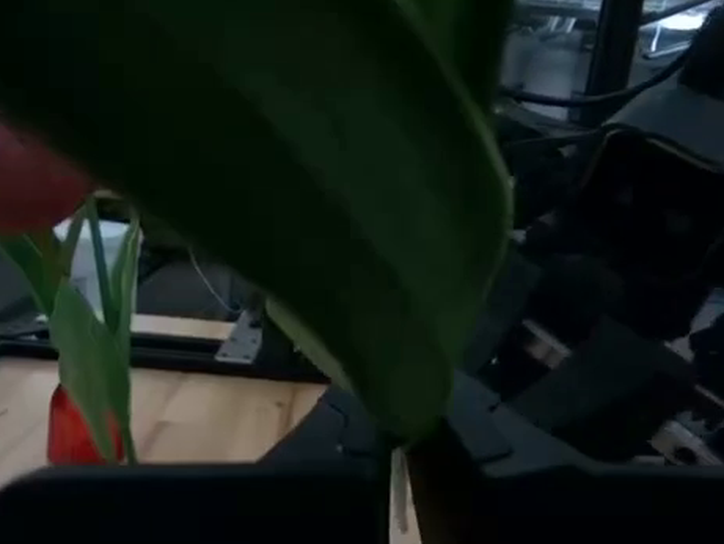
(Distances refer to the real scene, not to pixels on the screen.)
Q1. Next, the distance between the point at (525, 308) and the point at (310, 434). Roughly is fine. Write numbers in words.
A1. five inches

Q2. Checking: how far is the point at (606, 363) from my camera right now? Roughly is fine. Write numbers in words.
A2. six inches

Q3. Tell me: the point at (272, 368) or the point at (148, 324), which is nearer the camera?
A3. the point at (272, 368)

